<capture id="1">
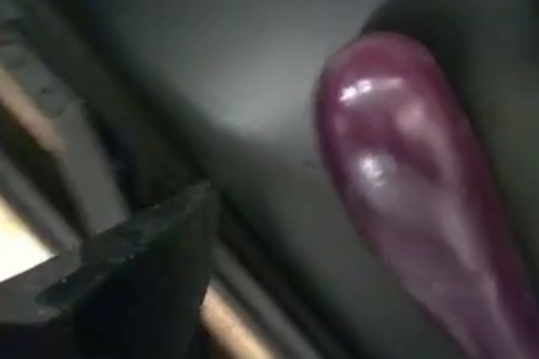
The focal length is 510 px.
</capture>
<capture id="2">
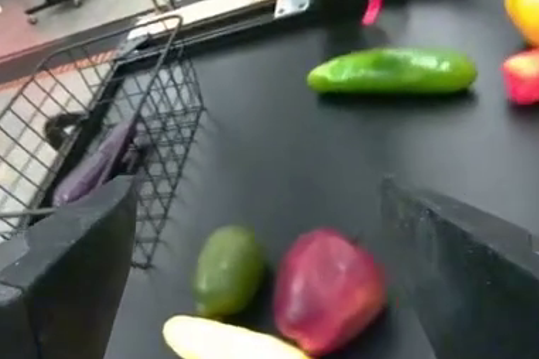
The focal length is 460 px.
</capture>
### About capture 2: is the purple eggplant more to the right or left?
Left

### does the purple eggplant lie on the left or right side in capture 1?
Right

